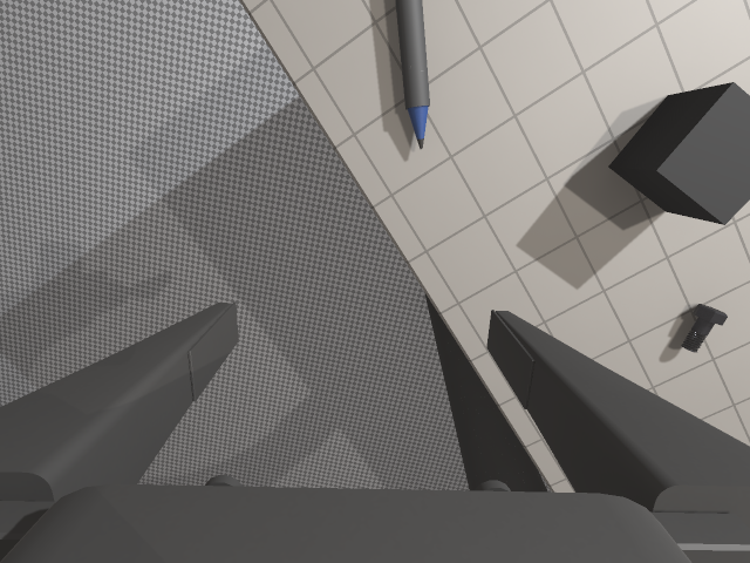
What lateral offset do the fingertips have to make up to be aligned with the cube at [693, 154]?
Measured sideways from the fingers, the position of the cube at [693, 154] is 163 mm right.
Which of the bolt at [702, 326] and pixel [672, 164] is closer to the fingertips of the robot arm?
Of the bolt at [702, 326] and pixel [672, 164], the fingers are closer to pixel [672, 164].
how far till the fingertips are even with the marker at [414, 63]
Moving straight along its axis, the tool tip reaches the level of the marker at [414, 63] after 126 mm.
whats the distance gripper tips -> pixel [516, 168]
The gap from the gripper tips to pixel [516, 168] is around 173 mm.
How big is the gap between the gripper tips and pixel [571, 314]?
The separation between the fingertips and pixel [571, 314] measures 203 mm.
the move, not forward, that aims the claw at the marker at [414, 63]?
In its own frame, the gripper should go toward the marker at [414, 63] by 27 mm right and 103 mm up.
